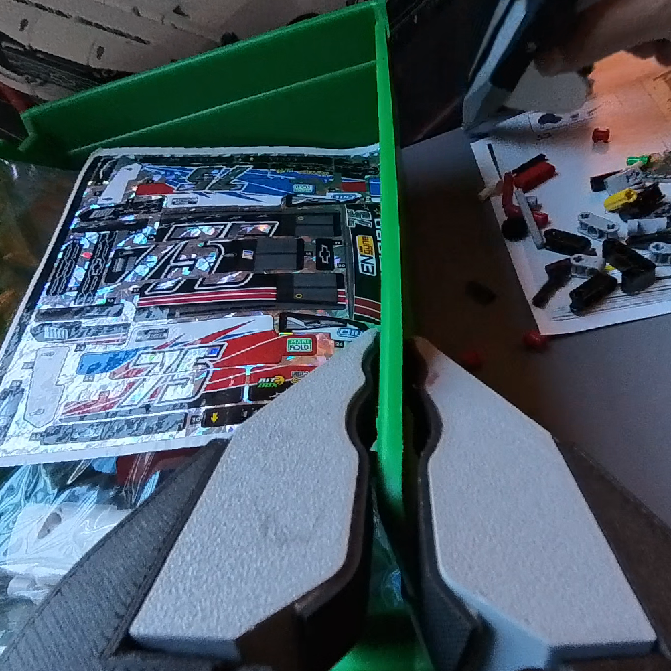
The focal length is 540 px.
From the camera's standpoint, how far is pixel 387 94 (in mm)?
208

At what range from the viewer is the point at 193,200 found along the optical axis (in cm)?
28.4

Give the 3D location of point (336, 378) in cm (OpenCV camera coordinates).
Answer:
(0.2, 1.0, 11.2)

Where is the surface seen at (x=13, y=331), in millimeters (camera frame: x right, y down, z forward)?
(-124, 1, 232)

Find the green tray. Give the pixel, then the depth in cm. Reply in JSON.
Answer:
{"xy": [384, 193], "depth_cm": 16.1}

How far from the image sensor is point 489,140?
1.183 ft

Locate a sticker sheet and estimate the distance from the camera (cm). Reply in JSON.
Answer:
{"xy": [185, 298], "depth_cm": 23.4}

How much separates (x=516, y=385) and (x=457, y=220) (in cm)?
12.8

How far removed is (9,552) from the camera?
0.185 metres

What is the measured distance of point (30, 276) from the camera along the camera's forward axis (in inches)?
10.90

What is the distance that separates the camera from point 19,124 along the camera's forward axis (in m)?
0.345

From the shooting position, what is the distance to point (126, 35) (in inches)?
13.25

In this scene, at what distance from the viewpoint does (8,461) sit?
18.9cm
